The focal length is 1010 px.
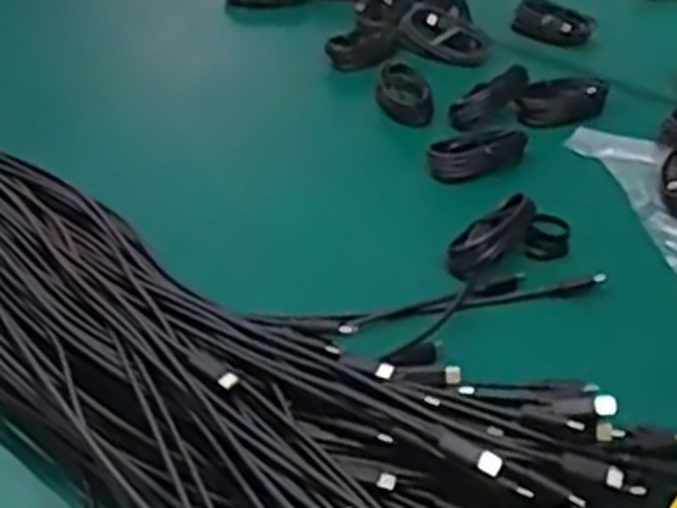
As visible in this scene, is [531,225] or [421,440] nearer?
[421,440]

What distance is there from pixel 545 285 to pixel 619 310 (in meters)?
0.04

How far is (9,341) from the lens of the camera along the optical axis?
504mm

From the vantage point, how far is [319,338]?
501mm

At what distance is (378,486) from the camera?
0.45 metres

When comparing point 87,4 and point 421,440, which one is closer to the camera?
point 421,440

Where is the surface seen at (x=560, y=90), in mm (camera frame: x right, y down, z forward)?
(169, -125, 780)

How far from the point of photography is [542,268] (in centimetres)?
62.6

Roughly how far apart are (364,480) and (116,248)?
202 mm

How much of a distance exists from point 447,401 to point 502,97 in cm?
36.1

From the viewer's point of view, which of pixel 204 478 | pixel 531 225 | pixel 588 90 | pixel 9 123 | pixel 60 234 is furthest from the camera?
pixel 9 123

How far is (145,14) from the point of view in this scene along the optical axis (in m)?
0.98

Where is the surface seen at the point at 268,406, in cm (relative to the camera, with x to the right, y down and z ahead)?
(-3.2, 7.0, 46.7)

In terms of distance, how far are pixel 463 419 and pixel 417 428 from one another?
0.093ft

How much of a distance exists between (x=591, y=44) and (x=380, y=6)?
18.6cm

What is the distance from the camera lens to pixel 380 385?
1.571ft

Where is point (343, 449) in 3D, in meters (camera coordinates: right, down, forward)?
(0.002, 0.088, 0.459)

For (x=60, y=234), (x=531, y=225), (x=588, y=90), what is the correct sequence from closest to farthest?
1. (x=60, y=234)
2. (x=531, y=225)
3. (x=588, y=90)

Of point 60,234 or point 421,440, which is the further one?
point 60,234

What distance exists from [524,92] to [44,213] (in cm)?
37.5

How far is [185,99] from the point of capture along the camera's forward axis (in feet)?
3.04

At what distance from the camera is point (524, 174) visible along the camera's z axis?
0.71 meters

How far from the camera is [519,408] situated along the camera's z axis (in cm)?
47.6
